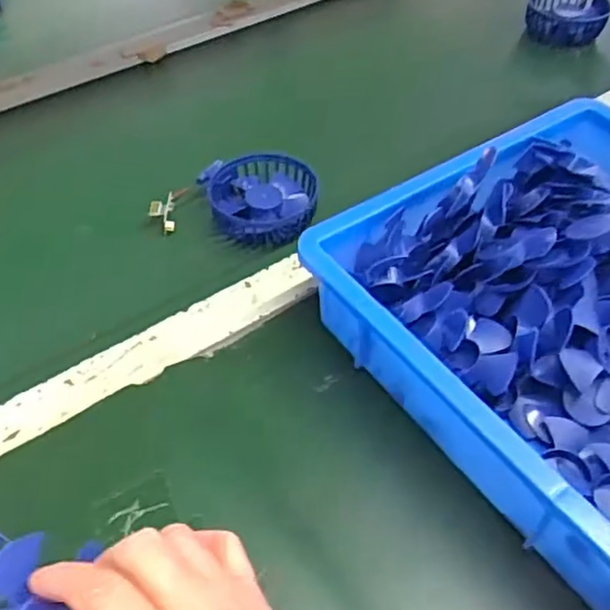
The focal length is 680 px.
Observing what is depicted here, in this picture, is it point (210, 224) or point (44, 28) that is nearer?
point (210, 224)

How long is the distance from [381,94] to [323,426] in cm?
37.1

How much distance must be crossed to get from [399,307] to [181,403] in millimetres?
158

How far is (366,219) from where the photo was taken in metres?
0.47

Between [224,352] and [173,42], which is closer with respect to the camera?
[224,352]

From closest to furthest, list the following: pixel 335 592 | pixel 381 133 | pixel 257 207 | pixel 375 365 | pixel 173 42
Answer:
pixel 335 592 < pixel 375 365 < pixel 257 207 < pixel 381 133 < pixel 173 42

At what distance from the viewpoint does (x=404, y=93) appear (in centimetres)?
67.0

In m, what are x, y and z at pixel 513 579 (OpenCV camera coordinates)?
(0.116, 0.153, 0.379)

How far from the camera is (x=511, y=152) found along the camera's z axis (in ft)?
1.68

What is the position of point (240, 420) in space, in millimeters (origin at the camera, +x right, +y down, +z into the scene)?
(-42, 75, 438)

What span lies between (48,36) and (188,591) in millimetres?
798

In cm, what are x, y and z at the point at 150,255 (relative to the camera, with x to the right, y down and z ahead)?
(-12.9, -4.1, 56.1)

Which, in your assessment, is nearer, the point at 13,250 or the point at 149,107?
the point at 13,250

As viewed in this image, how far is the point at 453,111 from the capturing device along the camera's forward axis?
25.38 inches

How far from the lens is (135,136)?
2.112ft

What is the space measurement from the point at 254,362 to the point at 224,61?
0.39 metres

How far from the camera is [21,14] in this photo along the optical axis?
845 mm

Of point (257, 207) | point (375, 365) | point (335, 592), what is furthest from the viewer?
point (257, 207)

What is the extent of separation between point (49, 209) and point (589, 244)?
1.465 feet

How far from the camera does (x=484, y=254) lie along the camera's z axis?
0.46m

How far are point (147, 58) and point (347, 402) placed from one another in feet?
1.56

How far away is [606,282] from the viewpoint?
46.7cm

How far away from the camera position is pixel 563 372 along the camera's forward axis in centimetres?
42.3
